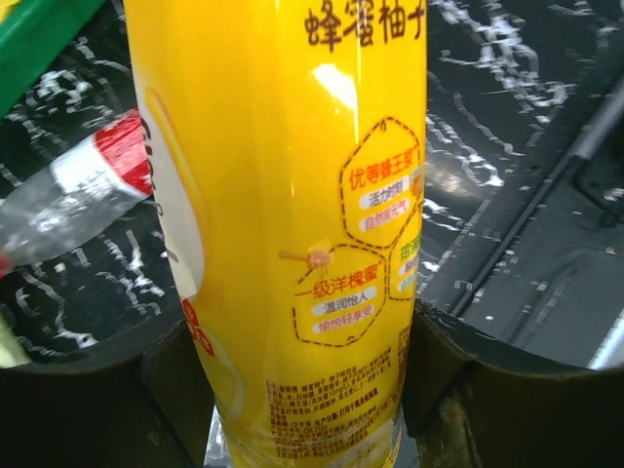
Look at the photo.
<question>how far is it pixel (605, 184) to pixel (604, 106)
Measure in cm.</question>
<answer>It's about 9.0 cm.</answer>
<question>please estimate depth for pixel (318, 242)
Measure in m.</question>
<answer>Its depth is about 0.066 m.</answer>
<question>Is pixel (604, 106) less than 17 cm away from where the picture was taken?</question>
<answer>No</answer>
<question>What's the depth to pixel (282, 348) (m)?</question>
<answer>Roughly 0.075 m from the viewpoint.</answer>
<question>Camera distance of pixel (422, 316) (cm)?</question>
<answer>Roughly 10.0 cm.</answer>
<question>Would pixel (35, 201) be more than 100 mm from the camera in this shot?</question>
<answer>Yes</answer>
